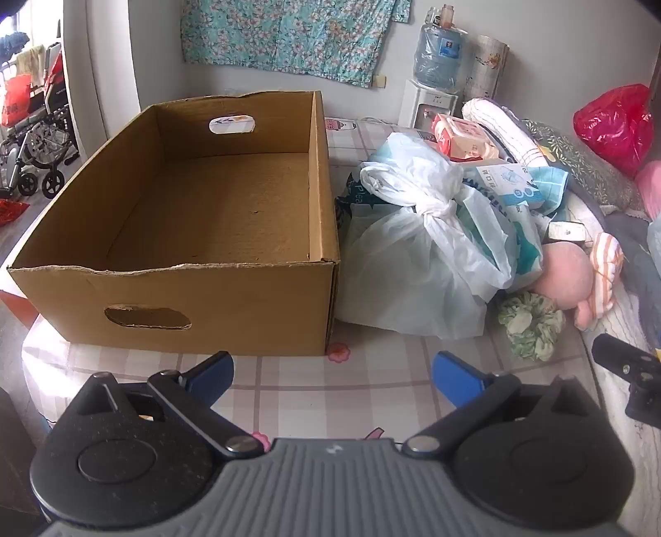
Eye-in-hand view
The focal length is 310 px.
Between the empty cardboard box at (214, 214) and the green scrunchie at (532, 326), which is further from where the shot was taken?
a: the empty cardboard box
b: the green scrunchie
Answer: a
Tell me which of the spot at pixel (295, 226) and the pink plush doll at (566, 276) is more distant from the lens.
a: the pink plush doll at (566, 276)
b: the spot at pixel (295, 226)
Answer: b
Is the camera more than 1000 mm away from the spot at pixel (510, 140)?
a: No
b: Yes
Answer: a
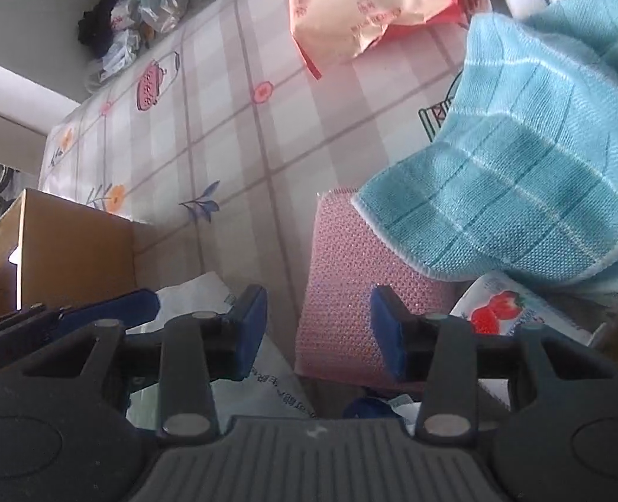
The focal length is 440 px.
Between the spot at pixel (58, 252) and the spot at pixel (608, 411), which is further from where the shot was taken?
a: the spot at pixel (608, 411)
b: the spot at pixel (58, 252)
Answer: b
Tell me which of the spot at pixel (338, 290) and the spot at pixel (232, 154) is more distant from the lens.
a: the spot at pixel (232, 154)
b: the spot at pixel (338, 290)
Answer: a
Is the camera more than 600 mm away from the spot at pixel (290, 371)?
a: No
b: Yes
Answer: a
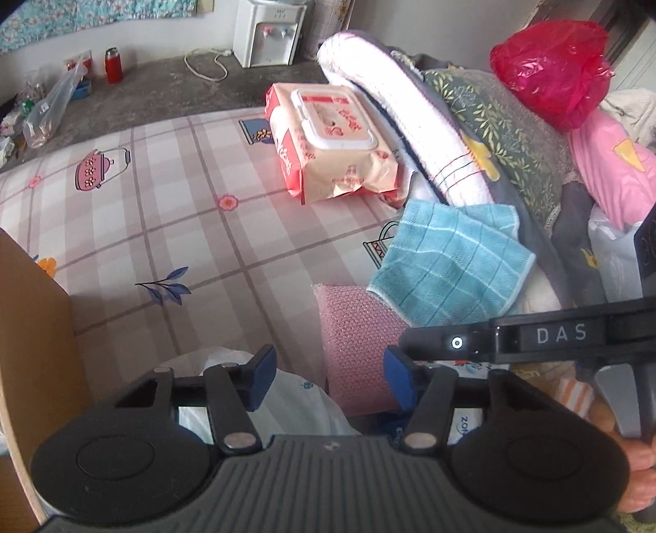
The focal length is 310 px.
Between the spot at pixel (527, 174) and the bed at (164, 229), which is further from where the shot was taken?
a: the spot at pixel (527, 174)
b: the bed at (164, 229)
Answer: a
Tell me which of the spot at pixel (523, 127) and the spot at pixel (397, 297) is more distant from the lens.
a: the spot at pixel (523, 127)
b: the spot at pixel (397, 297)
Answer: a
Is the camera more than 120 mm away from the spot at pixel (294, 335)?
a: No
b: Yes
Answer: b
